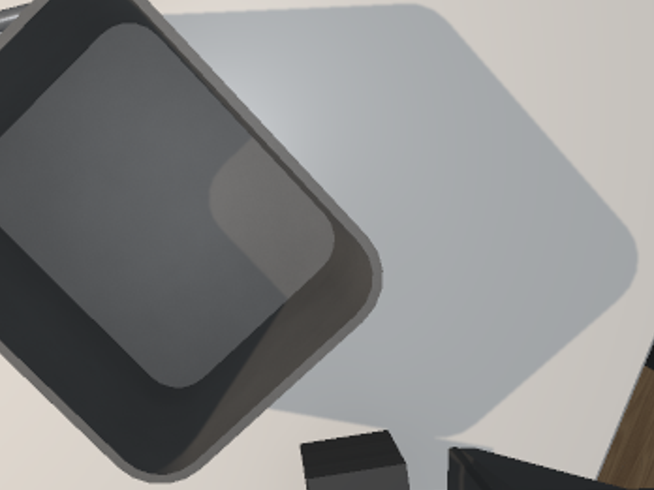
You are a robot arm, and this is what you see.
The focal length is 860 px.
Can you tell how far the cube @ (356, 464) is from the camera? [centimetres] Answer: 30.3 cm
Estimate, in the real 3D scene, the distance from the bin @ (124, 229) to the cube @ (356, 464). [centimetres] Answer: 11.9 cm
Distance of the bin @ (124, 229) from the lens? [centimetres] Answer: 30.8 cm
